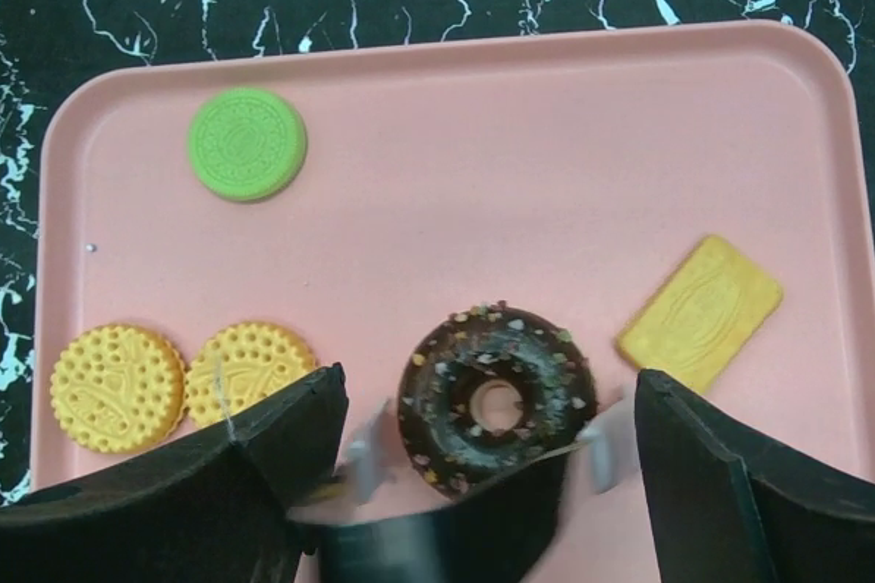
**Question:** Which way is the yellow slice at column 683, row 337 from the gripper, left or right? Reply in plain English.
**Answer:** Right.

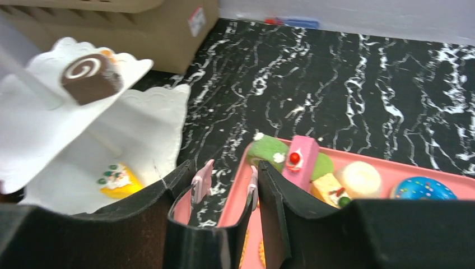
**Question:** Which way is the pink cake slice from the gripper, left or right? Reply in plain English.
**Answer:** Right.

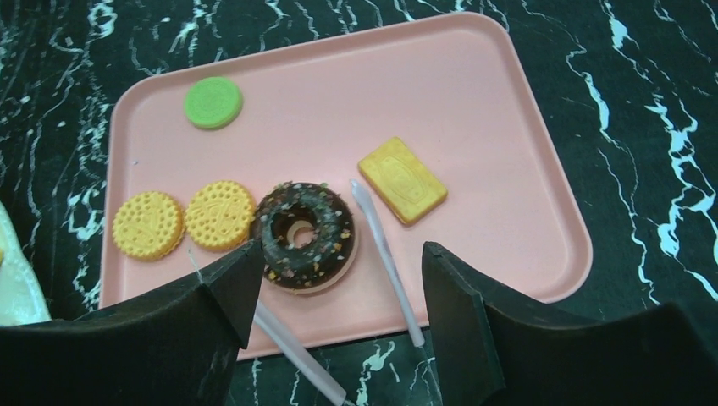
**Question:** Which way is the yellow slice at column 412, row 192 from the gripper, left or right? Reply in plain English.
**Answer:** Right.

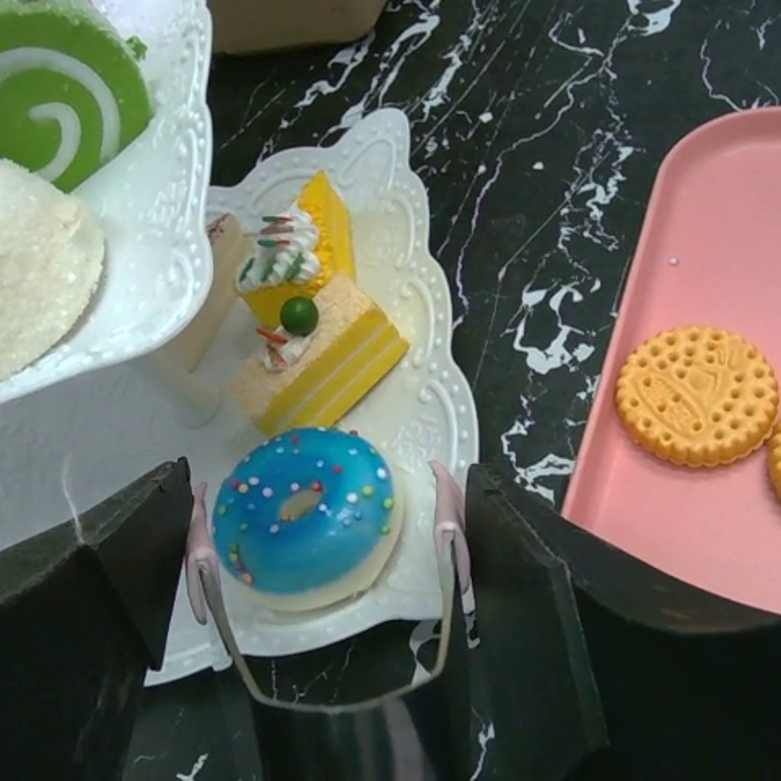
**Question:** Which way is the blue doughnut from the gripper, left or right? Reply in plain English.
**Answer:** Left.

